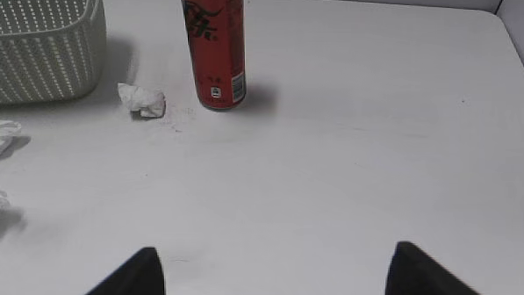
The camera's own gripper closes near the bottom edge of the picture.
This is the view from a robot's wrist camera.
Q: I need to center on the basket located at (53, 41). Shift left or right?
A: My answer: left.
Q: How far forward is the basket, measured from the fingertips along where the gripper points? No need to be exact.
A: Close to 34 centimeters.
